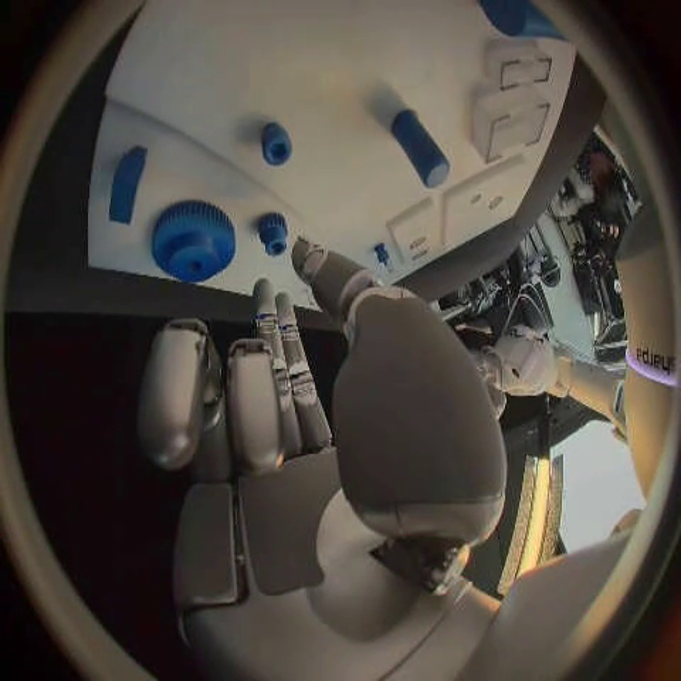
Locate a blue gear and estimate the distance from the camera (cm).
Answer: <193, 239>, 9.2 centimetres
What is the Euclidean distance between the surface at <277, 207> and the surface at <273, 209> in cm?
Answer: 0.3
